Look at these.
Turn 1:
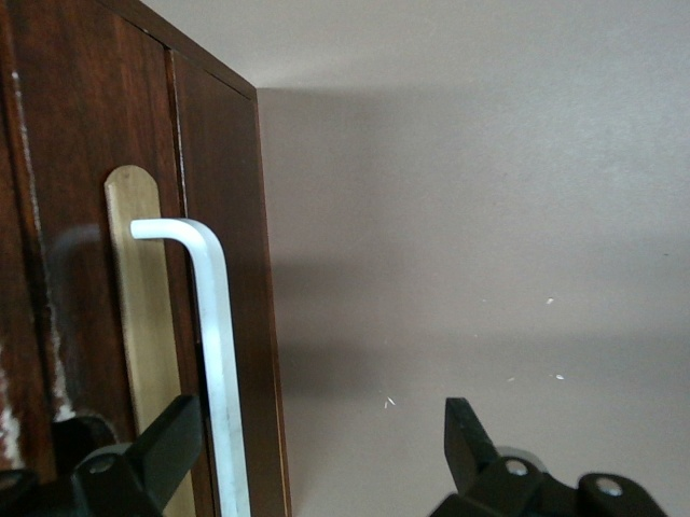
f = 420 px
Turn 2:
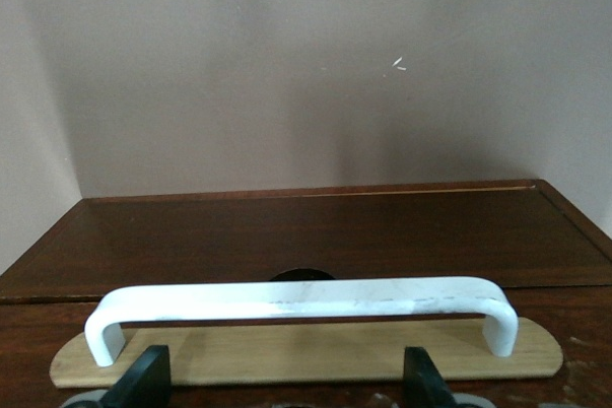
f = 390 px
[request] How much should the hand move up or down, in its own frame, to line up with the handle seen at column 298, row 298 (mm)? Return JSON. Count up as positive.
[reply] {"up_mm": 35}
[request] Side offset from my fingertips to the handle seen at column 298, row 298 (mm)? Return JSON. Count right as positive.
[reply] {"right_mm": 6}
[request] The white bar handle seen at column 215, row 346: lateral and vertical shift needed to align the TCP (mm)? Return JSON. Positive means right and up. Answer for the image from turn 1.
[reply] {"right_mm": -40, "up_mm": 32}
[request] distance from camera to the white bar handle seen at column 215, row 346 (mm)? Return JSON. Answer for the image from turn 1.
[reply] {"answer_mm": 156}
